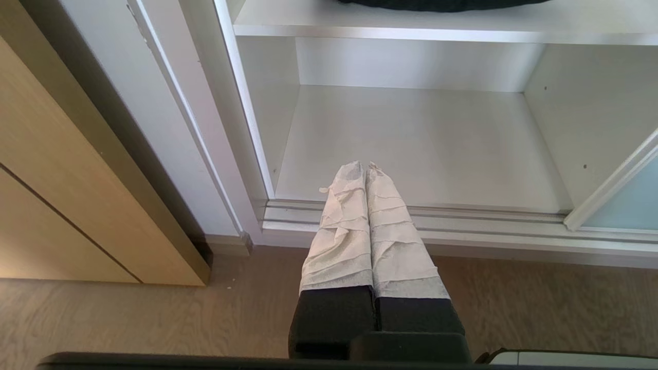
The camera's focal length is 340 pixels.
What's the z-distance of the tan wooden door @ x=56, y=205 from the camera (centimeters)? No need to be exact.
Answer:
58cm.
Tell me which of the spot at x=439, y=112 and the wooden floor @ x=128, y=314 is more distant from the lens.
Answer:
The spot at x=439, y=112.
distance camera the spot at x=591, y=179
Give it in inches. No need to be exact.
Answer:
31in.
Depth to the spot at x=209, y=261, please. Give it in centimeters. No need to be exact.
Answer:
90cm.
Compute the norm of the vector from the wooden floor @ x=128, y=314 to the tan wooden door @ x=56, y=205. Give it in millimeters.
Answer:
381mm.
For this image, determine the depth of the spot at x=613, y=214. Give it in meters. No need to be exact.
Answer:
0.77m.
